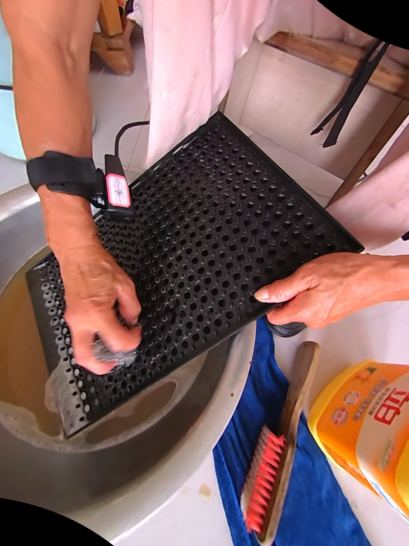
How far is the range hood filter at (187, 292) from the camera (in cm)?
25.5
